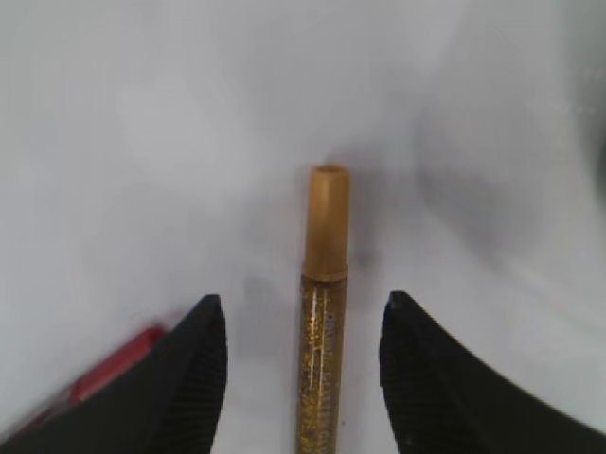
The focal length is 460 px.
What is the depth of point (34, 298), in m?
0.149
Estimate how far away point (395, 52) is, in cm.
13.0
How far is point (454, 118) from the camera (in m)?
0.135
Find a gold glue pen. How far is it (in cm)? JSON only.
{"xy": [322, 322], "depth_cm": 13.8}
